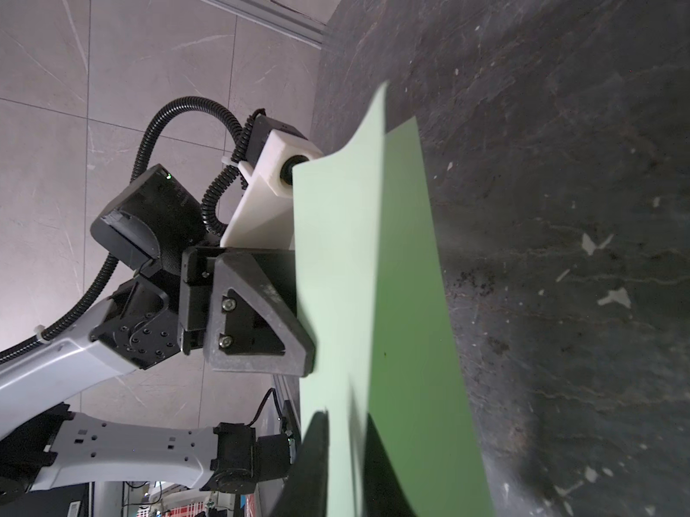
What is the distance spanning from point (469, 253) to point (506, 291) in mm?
36

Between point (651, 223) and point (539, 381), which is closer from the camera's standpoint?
point (651, 223)

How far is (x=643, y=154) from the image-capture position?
119 mm

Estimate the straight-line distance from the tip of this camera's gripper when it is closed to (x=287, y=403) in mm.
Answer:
537

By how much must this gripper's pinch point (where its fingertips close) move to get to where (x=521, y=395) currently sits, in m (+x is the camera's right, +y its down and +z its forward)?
(0.097, 0.019, 0.062)

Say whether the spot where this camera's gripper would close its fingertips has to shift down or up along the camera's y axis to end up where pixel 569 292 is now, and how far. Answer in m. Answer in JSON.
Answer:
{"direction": "up", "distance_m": 0.035}

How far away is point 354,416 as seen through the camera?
94 mm

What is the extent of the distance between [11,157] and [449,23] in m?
0.78

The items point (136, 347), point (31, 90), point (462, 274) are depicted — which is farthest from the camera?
point (31, 90)

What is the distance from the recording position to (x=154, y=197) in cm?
21.6

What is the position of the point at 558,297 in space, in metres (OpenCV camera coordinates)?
(0.105, 0.018, 0.143)

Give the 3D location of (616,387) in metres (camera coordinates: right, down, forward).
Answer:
(0.112, 0.050, 0.120)

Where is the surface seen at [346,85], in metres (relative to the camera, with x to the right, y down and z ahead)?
(0.002, -0.252, 0.452)

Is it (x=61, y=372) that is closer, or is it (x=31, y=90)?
(x=61, y=372)

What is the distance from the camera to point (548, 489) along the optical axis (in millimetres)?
140

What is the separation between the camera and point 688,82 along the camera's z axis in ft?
0.36

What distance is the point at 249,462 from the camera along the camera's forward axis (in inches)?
17.80

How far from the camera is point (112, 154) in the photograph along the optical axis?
59.5 centimetres

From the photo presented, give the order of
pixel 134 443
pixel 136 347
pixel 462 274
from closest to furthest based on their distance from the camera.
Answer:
pixel 462 274 < pixel 136 347 < pixel 134 443

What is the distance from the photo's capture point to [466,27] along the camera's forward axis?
8.61 inches

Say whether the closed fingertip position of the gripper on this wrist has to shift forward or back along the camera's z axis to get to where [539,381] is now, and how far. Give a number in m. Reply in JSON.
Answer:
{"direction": "forward", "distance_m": 0.054}

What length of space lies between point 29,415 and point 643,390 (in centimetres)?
46.1

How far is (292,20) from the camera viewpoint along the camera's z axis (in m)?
0.64

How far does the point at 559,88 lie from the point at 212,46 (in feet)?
2.31

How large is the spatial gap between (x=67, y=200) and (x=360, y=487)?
0.78 m

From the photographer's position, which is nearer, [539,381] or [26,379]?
[539,381]

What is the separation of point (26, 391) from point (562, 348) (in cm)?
42.2
